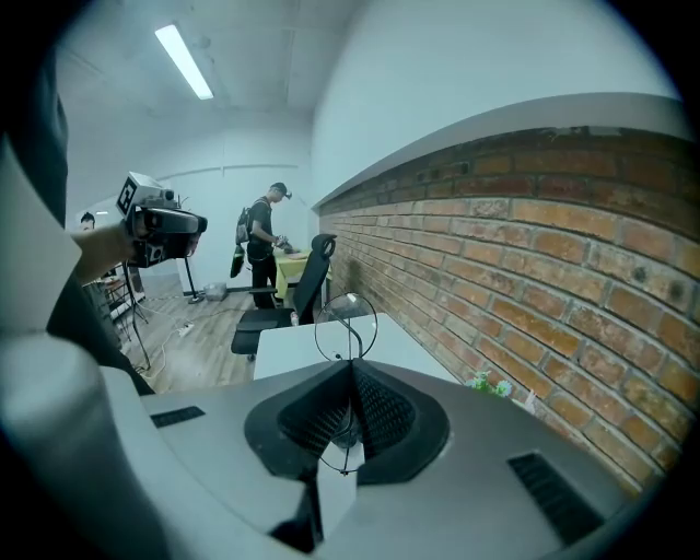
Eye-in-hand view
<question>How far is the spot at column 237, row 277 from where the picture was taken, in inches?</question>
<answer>The camera is 96.9 inches from the spot at column 237, row 277.</answer>
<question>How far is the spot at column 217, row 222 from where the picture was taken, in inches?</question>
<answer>The camera is 83.6 inches from the spot at column 217, row 222.</answer>
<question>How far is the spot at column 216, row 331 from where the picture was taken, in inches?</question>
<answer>The camera is 61.7 inches from the spot at column 216, row 331.</answer>
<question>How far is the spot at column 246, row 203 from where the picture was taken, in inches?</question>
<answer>The camera is 87.1 inches from the spot at column 246, row 203.</answer>
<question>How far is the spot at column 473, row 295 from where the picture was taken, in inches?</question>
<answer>The camera is 15.9 inches from the spot at column 473, row 295.</answer>
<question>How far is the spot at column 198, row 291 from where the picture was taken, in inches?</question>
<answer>The camera is 89.3 inches from the spot at column 198, row 291.</answer>
